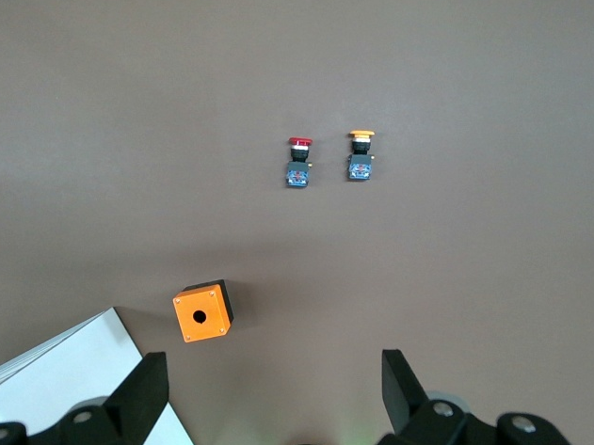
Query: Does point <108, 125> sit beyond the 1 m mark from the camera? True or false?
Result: false
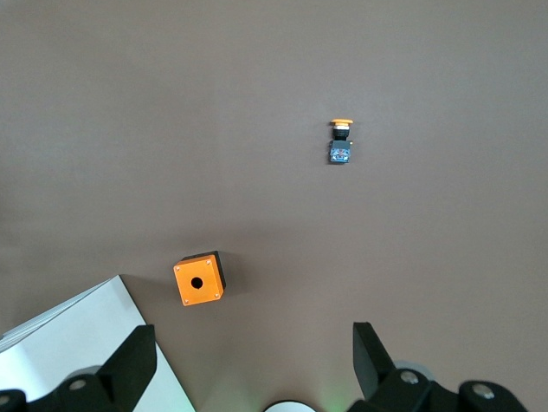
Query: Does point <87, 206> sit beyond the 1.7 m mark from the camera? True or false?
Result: false
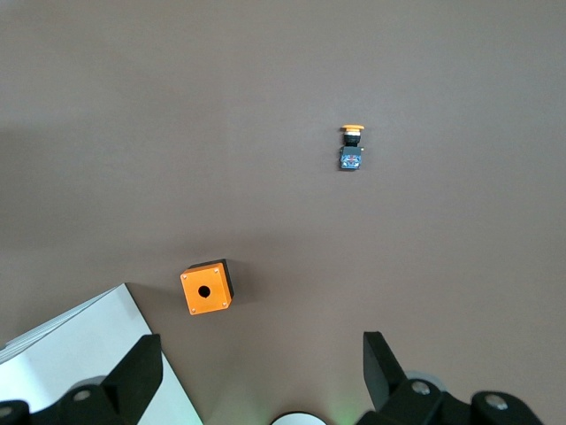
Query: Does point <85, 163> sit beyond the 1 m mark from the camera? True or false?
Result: false
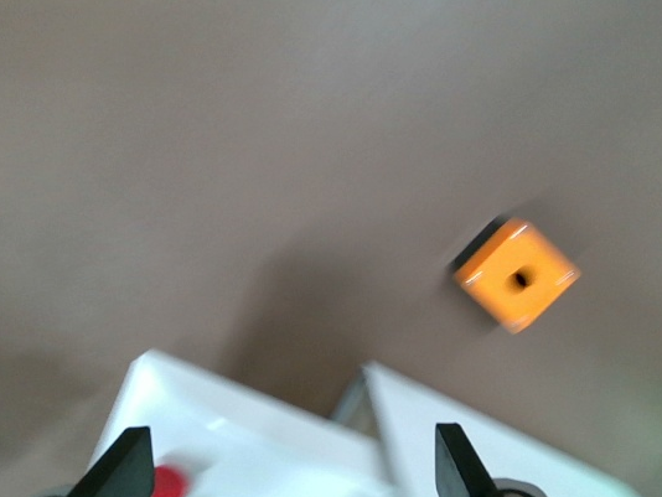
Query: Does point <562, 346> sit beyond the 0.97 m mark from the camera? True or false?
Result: false
